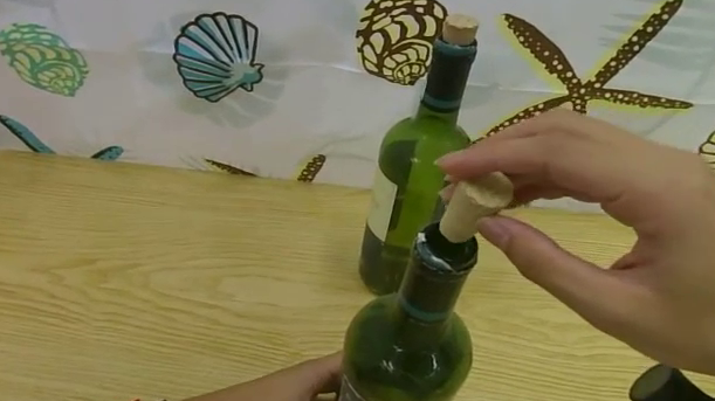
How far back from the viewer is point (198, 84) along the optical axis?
0.574 m

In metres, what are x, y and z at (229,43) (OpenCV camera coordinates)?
(-0.117, -0.159, 0.533)

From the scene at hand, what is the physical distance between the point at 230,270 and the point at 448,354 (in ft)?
1.051

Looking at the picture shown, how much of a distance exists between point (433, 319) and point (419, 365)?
0.159 feet

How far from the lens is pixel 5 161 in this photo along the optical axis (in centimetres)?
67.3

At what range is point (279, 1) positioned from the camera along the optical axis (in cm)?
50.2

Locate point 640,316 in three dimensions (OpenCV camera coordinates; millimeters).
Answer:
(94, 43, 198)

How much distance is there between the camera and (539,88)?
53.9cm

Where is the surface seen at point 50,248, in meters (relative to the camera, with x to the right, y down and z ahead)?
(-0.315, 0.055, 0.594)

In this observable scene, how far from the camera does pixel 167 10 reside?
52.0 cm

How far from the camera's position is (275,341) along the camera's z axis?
53.8 centimetres

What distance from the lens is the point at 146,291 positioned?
56.7 cm

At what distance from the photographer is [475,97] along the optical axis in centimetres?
55.6

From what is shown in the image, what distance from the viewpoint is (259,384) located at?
396mm

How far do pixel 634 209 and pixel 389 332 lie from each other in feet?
0.535
